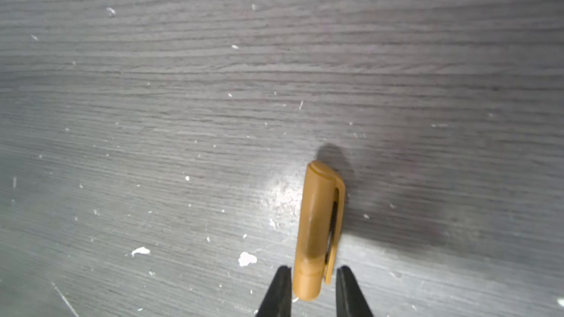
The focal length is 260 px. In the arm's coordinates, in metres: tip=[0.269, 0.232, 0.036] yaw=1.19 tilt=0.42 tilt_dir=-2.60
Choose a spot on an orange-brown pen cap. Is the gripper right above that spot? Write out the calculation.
Orange-brown pen cap: at (322, 199)
Where the gripper would land: (322, 258)
Gap right in the image ≈ -0.001 m
Gap up in the image ≈ 0.023 m
Image right, in the arm's axes = (cos(yaw), sin(yaw)) = (cos(1.19), sin(1.19)) = (0.372, 0.928)
Image up, in the arm's axes = (-sin(yaw), cos(yaw)) = (-0.928, 0.372)
Move = gap right × image right + gap up × image up = -0.001 × (0.372, 0.928) + 0.023 × (-0.928, 0.372) = (-0.022, 0.008) m
New position = tip + move = (0.269, 0.232) + (-0.022, 0.008) = (0.247, 0.240) m
Distance to move = √((-0.022)² + 0.008²) = 0.023 m
Lined up (within 0.02 m)? 0.023 ≥ 0.02, so no
